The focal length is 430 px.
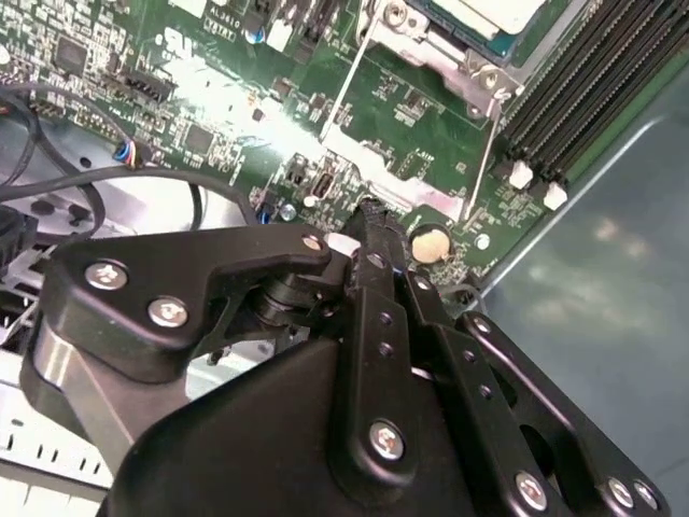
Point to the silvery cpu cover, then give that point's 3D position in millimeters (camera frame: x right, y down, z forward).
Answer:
(436,56), at (37, -79, 168)

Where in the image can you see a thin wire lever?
(343,91)

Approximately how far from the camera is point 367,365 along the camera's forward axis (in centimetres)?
7.6

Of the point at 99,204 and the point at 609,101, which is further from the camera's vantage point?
the point at 99,204

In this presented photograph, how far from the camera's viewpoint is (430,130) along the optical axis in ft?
0.624

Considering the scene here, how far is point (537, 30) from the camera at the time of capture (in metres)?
0.165

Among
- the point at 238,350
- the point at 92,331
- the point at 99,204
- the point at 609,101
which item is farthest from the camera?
the point at 99,204

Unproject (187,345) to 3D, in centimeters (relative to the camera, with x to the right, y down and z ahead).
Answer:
(-2.4, 1.4, 6.7)

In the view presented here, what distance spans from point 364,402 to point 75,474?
20.5cm

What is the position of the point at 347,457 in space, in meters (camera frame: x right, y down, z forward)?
(0.001, 0.028, 0.059)

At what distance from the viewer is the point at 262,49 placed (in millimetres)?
172

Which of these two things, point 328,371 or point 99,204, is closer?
point 328,371

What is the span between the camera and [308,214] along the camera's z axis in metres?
0.215

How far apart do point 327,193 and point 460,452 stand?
0.151 metres

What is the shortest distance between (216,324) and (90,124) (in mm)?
149

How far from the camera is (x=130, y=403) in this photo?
0.209 ft

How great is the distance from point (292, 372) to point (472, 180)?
0.515ft

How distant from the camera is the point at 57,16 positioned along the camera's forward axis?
0.546 ft

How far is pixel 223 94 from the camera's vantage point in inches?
7.19
